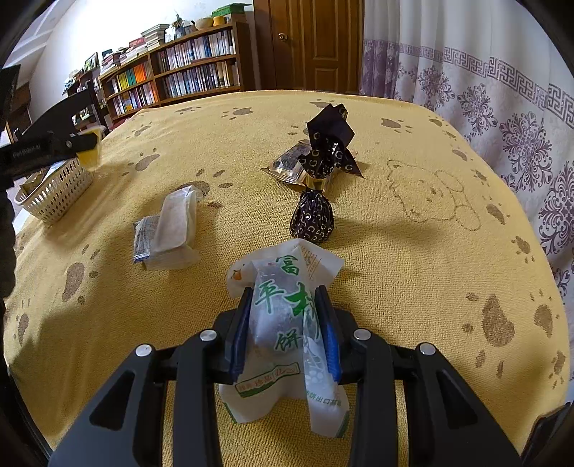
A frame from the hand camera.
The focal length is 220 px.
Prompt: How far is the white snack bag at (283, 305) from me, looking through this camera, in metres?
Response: 0.088 metres

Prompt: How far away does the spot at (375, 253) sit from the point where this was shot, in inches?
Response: 5.7 inches

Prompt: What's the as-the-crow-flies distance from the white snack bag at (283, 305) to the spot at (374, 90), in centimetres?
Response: 141.9 centimetres

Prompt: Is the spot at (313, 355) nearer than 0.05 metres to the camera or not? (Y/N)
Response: N

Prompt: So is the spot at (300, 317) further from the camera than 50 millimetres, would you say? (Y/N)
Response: Y

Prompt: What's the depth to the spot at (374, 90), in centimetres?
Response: 103.7 centimetres

